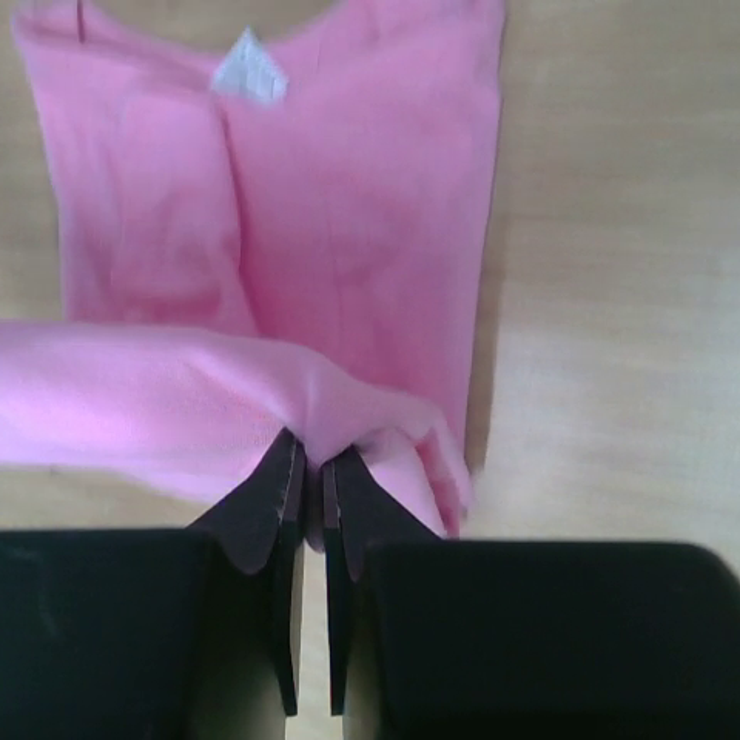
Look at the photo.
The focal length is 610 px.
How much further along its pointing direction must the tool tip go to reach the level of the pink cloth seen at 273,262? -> 133 mm along the approach axis.
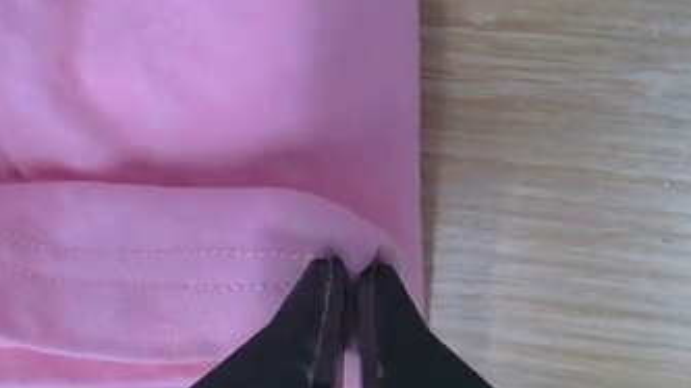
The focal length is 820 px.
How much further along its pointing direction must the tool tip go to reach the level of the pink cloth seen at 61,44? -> 46 mm along the approach axis.
